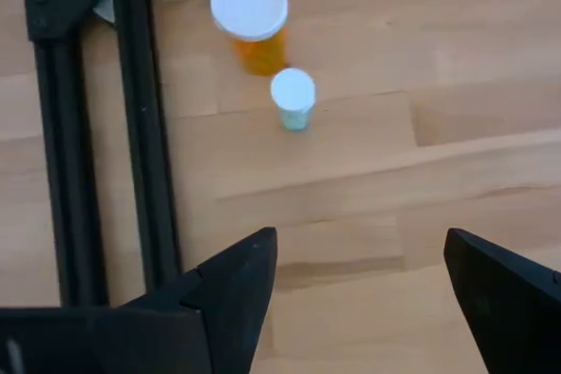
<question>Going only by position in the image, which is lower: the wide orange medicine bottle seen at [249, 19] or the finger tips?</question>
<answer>In the image, the finger tips appear lower than the wide orange medicine bottle seen at [249, 19].</answer>
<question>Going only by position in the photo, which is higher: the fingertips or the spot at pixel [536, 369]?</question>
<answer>The fingertips are higher in the photo.</answer>
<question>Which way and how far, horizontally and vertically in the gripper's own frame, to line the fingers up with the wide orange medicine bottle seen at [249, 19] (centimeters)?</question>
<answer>Move the gripper 5.9 centimeters left and 8.5 centimeters up.</answer>
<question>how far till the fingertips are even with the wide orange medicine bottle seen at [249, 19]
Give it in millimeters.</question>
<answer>Around 131 millimeters to go.</answer>
